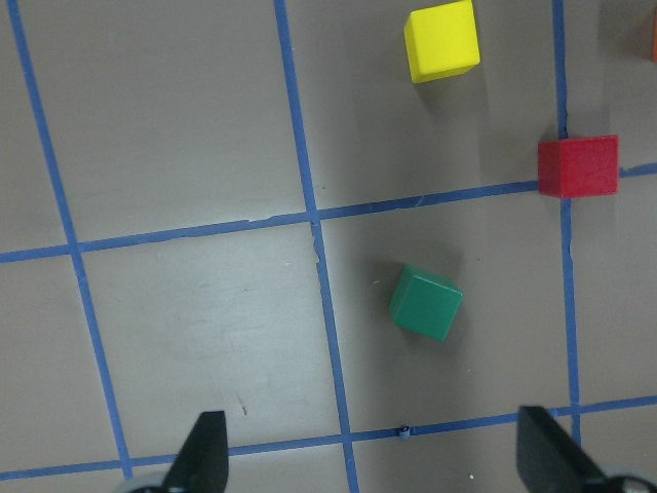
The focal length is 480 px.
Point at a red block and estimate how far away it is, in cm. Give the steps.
Location: (576, 166)
Edges: (576, 139), (580, 196)
Span in pixels = √((580 − 576)² + (196 − 139)²) = 57 px
Real span ≈ 4.8 cm
Distance from the camera = focal length × real span / span in pixels = 480 × 4.8 / 57 = 40.4 cm
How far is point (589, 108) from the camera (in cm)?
43.8
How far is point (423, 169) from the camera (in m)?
0.45
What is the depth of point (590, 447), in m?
0.50
